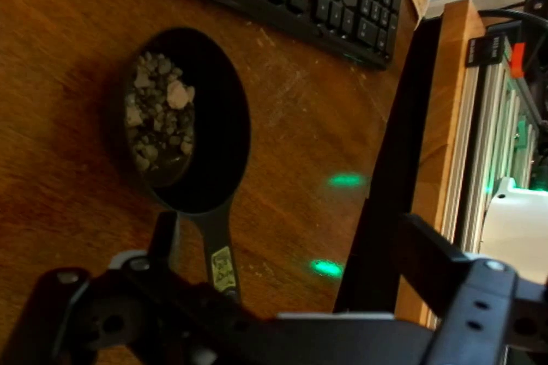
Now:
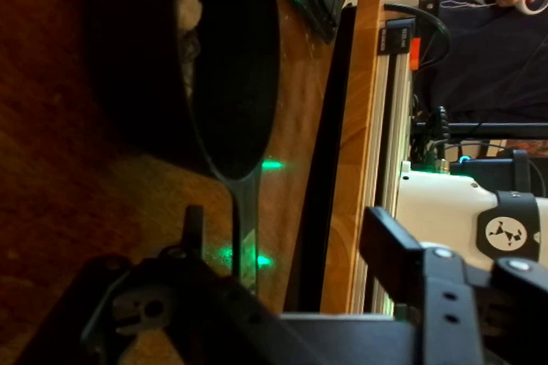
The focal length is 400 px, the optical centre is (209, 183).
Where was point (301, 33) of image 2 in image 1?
[343, 68]
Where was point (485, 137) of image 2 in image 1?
out of view
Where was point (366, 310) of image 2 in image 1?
hidden
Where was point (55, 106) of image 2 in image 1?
[81, 171]
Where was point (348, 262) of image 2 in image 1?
hidden
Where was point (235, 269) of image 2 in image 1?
[209, 275]
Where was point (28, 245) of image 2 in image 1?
[65, 251]
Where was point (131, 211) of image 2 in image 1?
[142, 231]
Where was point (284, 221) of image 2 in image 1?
[328, 239]
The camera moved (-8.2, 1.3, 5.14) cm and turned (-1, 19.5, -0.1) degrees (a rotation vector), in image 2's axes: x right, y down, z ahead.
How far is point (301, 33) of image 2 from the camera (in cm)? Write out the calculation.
Match in image 1: (343, 68)
Lens distortion: small
With the camera's turn undone = (343, 68) rotated by (1, -19.5, 0.1) degrees = (203, 67)
Parallax in x = 203 − 301 = -98 px
Pixels from centre = 203 − 209 = -6 px
Depth = (focal length × move right − pixels from centre × move ahead) / parallax = (400 × (-8.2) − (-6) × 5.14) / (-98) = (-3280 − (-30.84)) / (-98) = -3249.16 / (-98) = 33.2 cm
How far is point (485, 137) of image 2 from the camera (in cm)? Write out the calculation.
Match in image 1: out of view, so can't triangulate
Depth ≈ 68.4 cm
